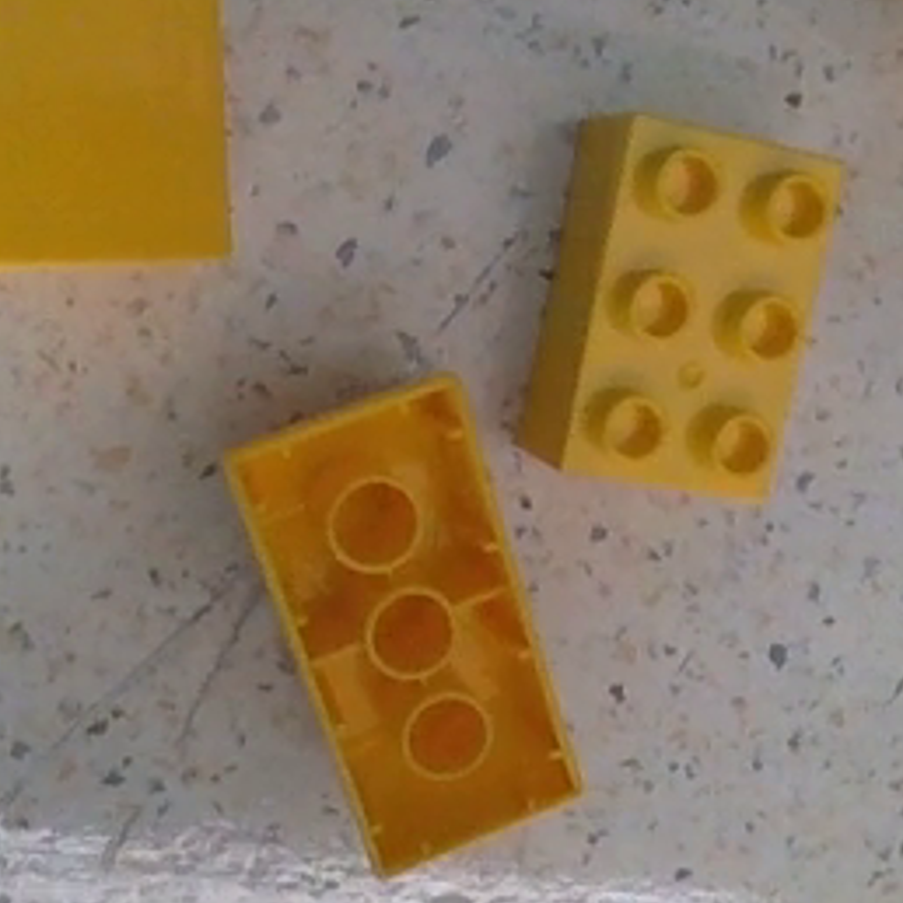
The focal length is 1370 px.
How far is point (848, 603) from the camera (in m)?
0.22
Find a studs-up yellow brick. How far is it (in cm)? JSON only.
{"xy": [64, 8], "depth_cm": 14.3}
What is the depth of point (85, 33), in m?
0.14
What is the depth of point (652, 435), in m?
0.18
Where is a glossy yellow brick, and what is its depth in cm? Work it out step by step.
Location: (369, 509)
Edge pixels: (336, 411), (493, 830)
Apparent span = sqrt((493 - 336)^2 + (830 - 411)^2) = 447 px
Physical span ≈ 6.3 cm
Depth = focal length * physical span / apparent span = 1370 * 6.3 / 447 = 19.3 cm
